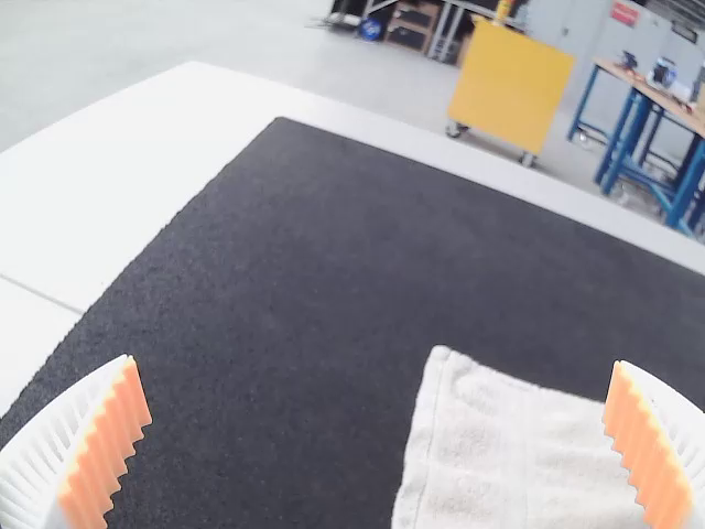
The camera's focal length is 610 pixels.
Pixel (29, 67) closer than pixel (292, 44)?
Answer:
yep
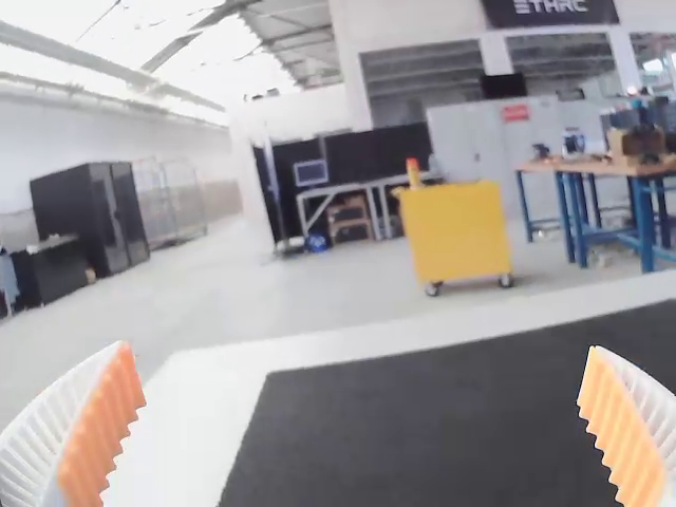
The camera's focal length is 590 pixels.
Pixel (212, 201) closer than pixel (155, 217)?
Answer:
nope
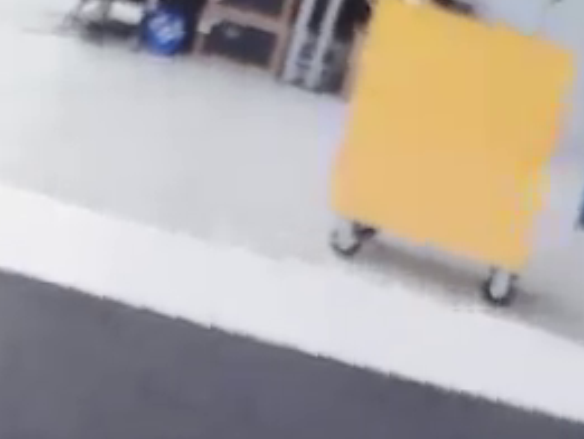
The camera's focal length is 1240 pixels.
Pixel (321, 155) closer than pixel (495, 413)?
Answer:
nope
